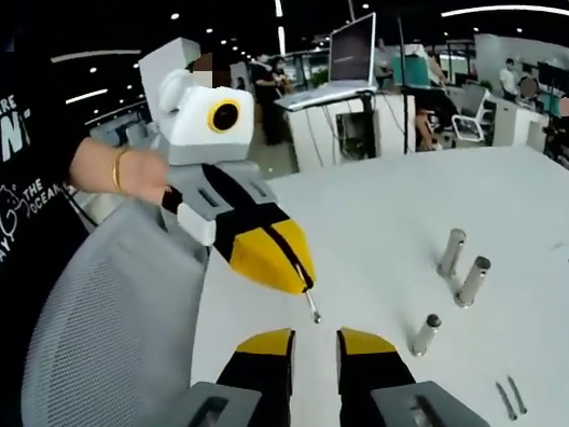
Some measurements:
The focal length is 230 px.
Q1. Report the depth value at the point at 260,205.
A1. It's about 0.161 m away.

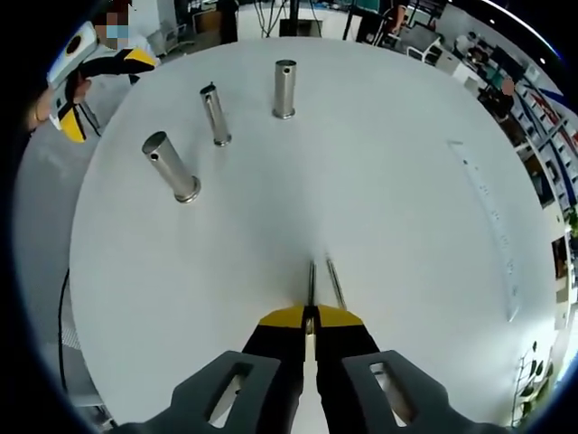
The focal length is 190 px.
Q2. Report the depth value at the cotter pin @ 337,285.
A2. It's about 0.130 m away.

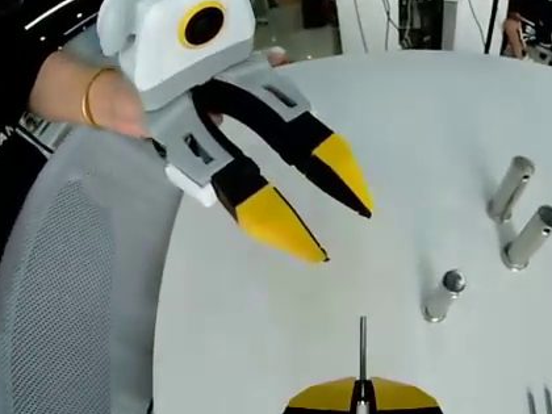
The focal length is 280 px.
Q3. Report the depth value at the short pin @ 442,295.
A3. It's about 0.125 m away.

